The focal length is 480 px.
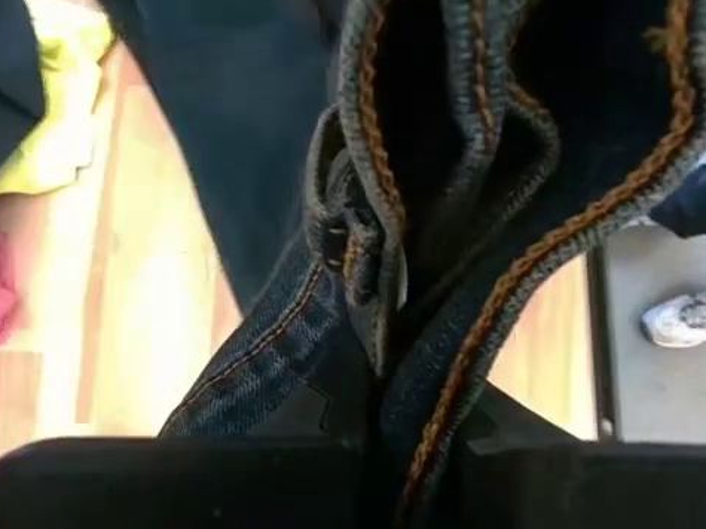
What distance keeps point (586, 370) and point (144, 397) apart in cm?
35.5

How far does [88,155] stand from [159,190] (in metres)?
0.070

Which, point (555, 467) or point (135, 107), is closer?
point (555, 467)

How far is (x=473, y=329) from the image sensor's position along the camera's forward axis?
0.246ft

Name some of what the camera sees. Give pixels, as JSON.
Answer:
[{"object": "trousers", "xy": [497, 219]}]

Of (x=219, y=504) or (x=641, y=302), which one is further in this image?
(x=641, y=302)

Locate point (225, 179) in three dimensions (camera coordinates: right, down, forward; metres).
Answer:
(-0.110, -0.073, 0.404)

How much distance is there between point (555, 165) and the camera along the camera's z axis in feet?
0.263

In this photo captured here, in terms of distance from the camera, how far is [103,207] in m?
0.397

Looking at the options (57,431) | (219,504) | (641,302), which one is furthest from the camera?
(641,302)

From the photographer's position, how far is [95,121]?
16.14 inches

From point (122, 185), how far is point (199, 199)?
0.227 ft

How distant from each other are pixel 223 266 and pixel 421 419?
0.347 meters

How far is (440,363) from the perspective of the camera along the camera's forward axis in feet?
0.243

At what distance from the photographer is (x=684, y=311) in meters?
1.113

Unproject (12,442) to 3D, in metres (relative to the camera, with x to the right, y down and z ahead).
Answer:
(-0.270, 0.141, 0.359)

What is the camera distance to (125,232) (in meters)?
0.395

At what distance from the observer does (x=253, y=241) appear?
1.299 ft
